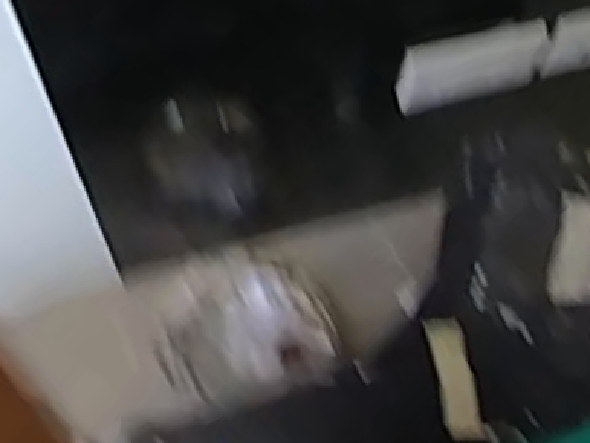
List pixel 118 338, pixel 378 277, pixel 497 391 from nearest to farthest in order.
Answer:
pixel 497 391, pixel 118 338, pixel 378 277

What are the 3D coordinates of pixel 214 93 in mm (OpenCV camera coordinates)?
(-83, -133, 1014)

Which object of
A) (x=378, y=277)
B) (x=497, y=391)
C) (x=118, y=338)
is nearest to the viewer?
(x=497, y=391)

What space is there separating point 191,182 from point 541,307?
0.43 m

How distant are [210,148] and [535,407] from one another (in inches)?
18.31

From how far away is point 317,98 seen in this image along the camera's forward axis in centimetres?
101.1

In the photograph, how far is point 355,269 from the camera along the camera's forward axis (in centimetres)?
103.6

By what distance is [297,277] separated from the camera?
103.1 cm

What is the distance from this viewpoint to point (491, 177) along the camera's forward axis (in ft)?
2.56

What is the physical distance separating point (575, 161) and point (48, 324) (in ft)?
1.63

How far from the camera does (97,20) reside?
3.212 ft

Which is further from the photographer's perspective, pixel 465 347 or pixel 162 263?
pixel 162 263

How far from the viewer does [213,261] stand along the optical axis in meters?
1.01

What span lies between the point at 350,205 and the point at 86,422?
0.35 metres

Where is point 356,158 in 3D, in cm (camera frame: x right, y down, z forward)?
(6.6, -6.7, 102.7)

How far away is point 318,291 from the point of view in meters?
1.03

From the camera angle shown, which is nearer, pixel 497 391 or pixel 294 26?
pixel 497 391

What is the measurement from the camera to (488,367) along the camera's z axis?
737 mm

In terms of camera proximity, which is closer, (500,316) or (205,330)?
(500,316)

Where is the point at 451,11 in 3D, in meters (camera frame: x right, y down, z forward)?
(0.156, -0.209, 0.959)

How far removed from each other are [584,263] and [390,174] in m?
0.32

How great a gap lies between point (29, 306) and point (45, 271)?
3.6cm

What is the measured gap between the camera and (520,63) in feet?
2.64
